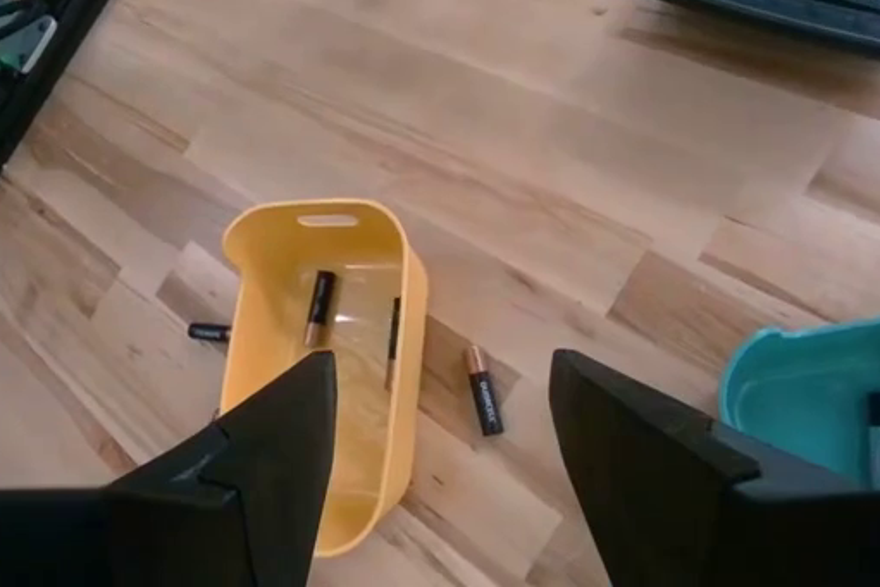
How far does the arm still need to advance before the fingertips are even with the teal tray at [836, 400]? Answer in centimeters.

9.5 cm

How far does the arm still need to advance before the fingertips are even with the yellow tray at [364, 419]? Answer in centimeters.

15.6 cm

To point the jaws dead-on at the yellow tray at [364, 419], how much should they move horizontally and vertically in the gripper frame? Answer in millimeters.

Left: 29 mm / down: 117 mm

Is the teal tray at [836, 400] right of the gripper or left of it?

Right

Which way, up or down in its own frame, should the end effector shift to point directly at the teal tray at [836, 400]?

Down

